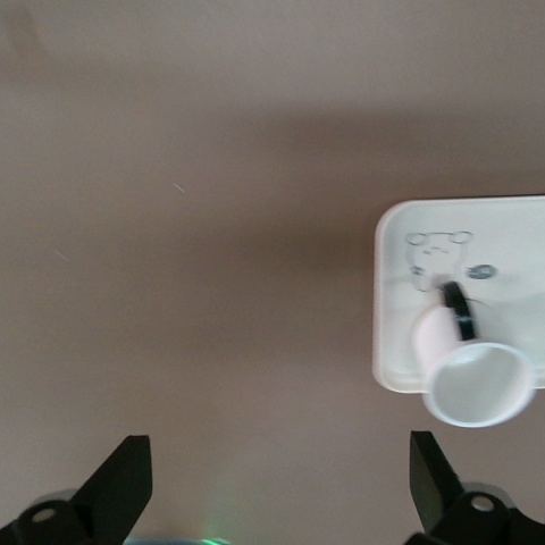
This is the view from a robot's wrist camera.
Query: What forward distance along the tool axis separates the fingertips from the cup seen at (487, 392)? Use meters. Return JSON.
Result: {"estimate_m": 0.262}
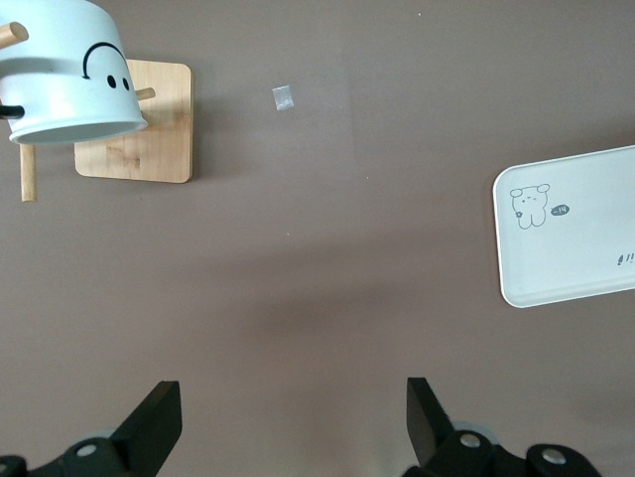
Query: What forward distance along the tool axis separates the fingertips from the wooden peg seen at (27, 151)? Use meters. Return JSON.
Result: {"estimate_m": 0.163}
